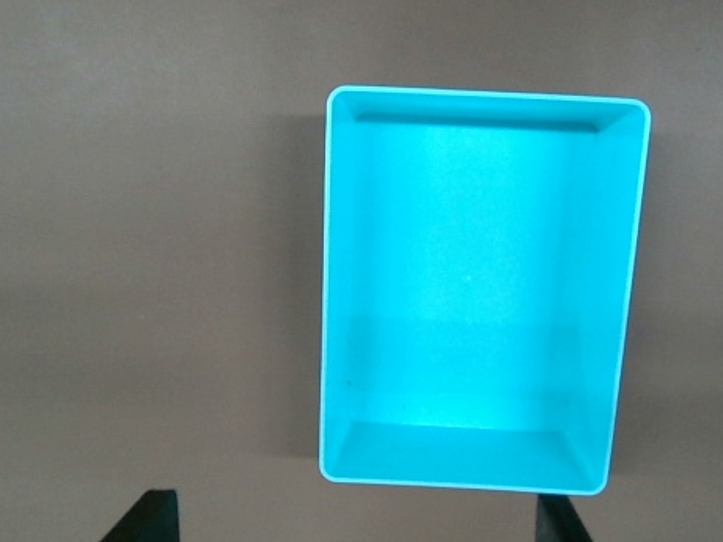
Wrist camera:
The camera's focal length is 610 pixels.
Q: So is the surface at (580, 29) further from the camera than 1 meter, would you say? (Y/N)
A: N
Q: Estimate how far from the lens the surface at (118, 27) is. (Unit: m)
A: Estimated at 0.555 meters.
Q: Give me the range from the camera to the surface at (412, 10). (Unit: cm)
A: I'd estimate 52.8 centimeters.
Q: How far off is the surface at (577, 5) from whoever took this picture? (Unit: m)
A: Around 0.514 meters.
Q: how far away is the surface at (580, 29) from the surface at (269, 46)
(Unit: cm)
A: About 27.2 centimeters apart.
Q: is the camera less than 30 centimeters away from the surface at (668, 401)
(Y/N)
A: N
